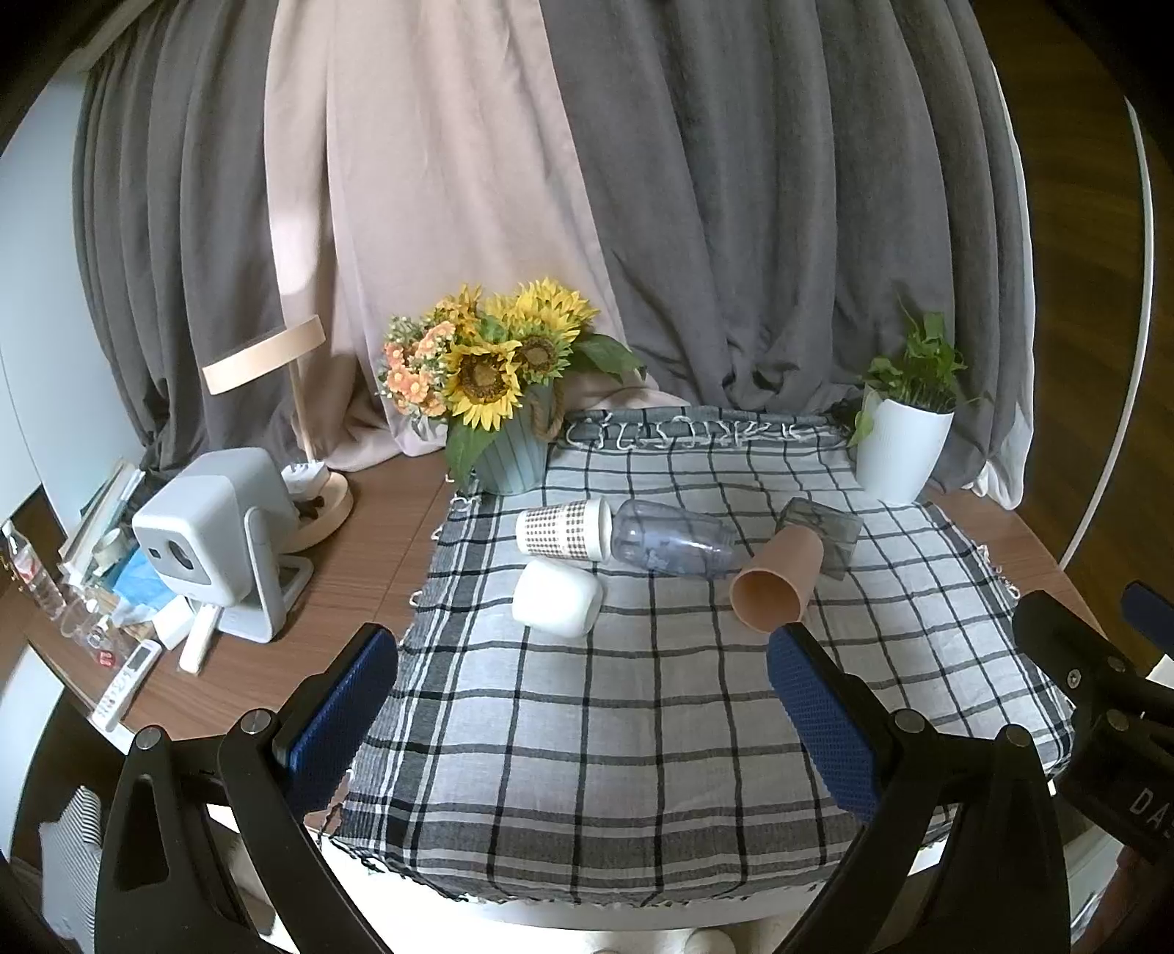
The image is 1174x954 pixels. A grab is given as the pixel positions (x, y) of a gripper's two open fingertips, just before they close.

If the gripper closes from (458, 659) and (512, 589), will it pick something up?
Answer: No

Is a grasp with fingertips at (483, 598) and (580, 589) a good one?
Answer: No

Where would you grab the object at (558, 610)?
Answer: [[508, 610], [608, 594]]

